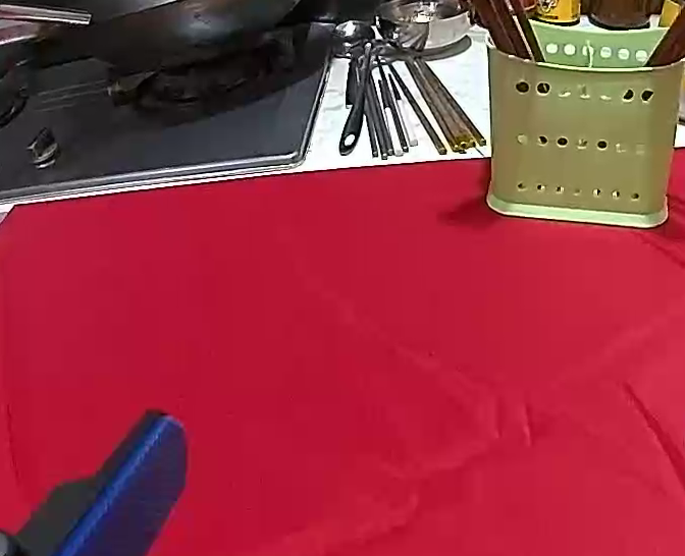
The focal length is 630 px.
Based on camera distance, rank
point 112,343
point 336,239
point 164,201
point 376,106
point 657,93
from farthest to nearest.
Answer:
point 376,106 > point 164,201 > point 336,239 > point 112,343 > point 657,93

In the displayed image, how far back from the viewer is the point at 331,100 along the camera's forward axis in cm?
68.9

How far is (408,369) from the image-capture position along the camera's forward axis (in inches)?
14.41

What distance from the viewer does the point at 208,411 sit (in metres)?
0.363

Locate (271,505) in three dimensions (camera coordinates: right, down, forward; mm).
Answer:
(-39, 117, 310)

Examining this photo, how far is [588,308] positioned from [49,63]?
95.8 cm

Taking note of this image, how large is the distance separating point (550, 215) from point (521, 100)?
97 mm

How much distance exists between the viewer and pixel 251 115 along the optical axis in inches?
25.77

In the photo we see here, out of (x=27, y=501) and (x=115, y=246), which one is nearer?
(x=27, y=501)

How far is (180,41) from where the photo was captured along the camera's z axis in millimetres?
595

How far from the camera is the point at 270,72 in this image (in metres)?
0.738

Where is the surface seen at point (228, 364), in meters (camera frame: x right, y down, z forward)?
(-0.072, 0.054, 0.390)

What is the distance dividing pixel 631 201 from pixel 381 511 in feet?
0.941

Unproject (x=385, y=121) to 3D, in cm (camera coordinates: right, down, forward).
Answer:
(4.2, -15.7, 61.8)

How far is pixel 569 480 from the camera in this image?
290mm

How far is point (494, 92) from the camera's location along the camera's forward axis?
1.341 feet

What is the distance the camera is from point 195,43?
1.986ft

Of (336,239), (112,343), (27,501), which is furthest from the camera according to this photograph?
(336,239)

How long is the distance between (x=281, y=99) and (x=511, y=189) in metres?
0.324

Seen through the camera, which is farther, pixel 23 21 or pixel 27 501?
pixel 23 21

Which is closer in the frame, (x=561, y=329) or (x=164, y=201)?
(x=561, y=329)

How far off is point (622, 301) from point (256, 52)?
0.525 m

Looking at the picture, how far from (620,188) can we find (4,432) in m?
0.462
